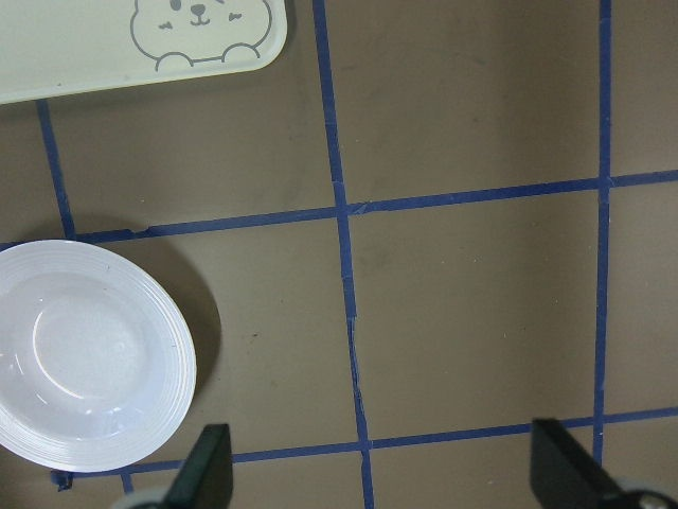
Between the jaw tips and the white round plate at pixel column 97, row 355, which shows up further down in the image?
the jaw tips
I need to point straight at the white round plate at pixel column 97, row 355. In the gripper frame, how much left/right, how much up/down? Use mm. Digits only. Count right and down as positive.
[-245, 66]
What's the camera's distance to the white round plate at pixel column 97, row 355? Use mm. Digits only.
465
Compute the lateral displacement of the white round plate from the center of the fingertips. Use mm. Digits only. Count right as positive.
-245
